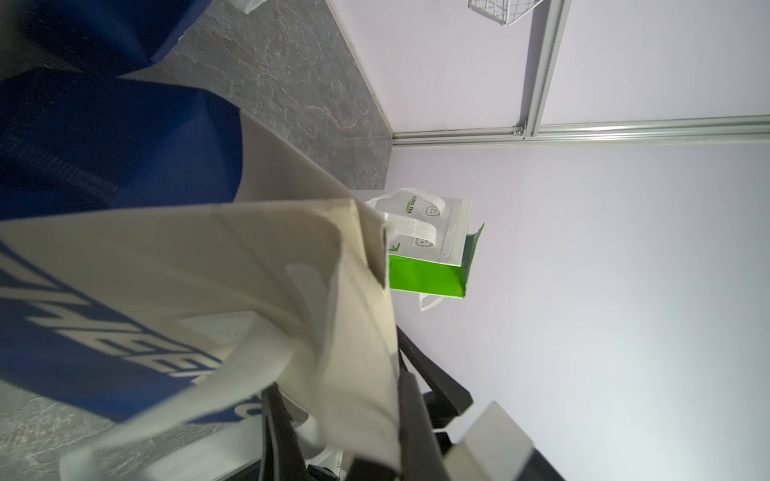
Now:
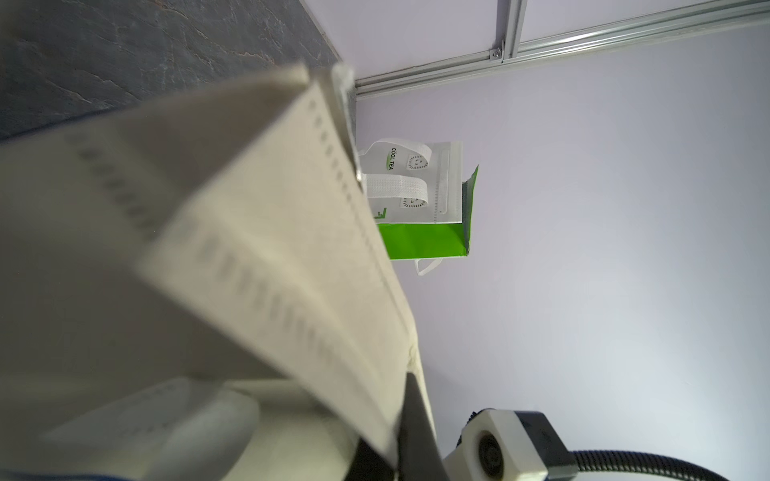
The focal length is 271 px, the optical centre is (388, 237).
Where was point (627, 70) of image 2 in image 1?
[638, 163]
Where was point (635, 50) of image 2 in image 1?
[646, 147]
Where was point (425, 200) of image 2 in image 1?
[433, 242]
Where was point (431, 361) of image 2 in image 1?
hidden
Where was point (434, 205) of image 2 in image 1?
[440, 248]
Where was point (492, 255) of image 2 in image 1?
[495, 309]
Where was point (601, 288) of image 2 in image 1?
[600, 362]
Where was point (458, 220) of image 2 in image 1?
[458, 264]
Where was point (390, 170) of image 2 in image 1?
[408, 213]
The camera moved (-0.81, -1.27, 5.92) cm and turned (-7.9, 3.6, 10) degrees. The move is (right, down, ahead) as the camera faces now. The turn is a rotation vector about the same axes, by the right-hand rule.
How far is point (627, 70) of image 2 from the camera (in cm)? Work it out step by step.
Same point in image 1: (638, 163)
Lens distortion: small, but non-square pixels can throw off triangulation
Depth ≈ 59.5 cm
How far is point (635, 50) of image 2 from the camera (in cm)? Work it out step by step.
Same point in image 1: (646, 147)
Lens distortion: small, but non-square pixels can throw off triangulation
Depth ≈ 59.3 cm
